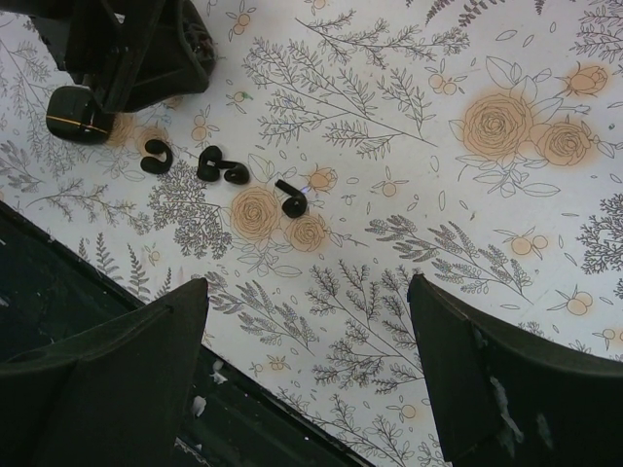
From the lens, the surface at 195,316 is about 13.2 cm away.
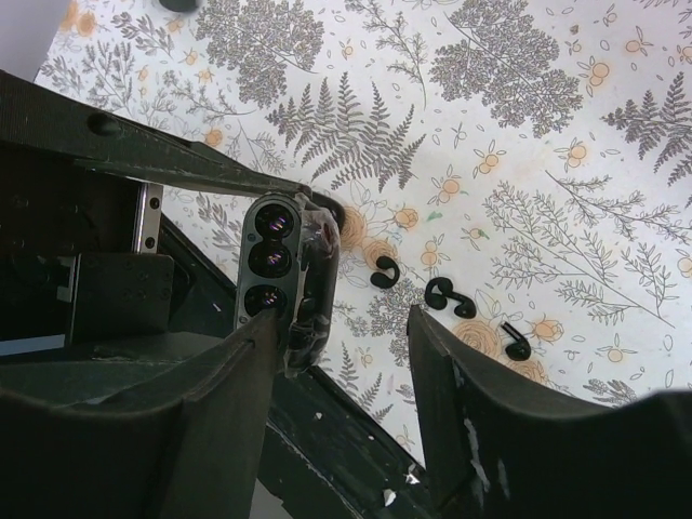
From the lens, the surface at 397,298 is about 36.2 cm away.
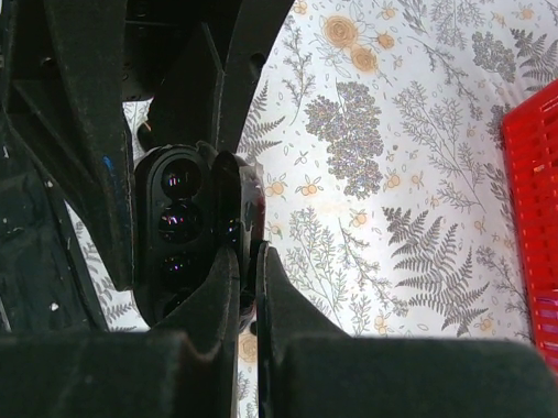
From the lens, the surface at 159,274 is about 14.4 cm away.
